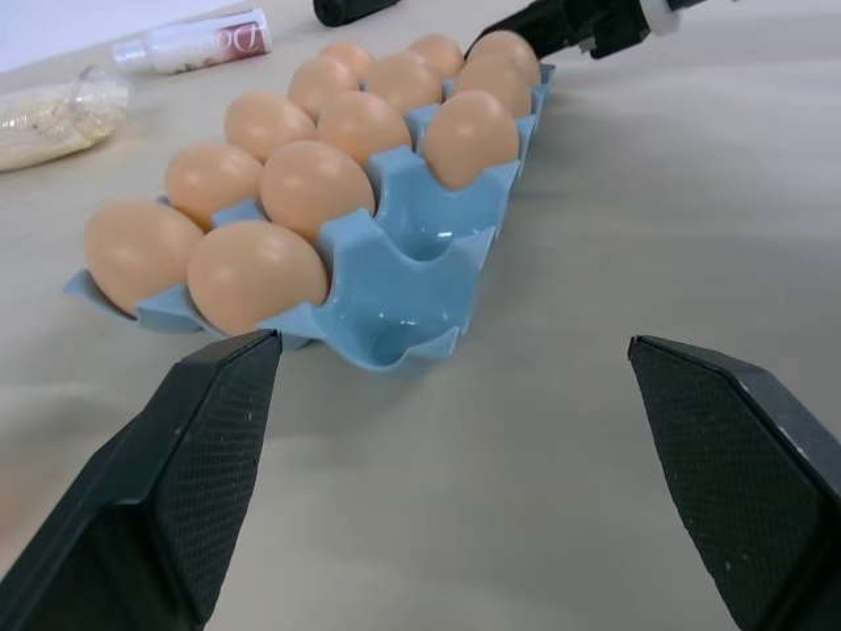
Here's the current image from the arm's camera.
I'd like to know the width of the small smooth tan-orange egg near (141,242). Answer in centimeters. Answer: 3.8 cm
distance from camera to the small smooth tan-orange egg near (141,242)? Answer in centimeters. Answer: 17.8 cm
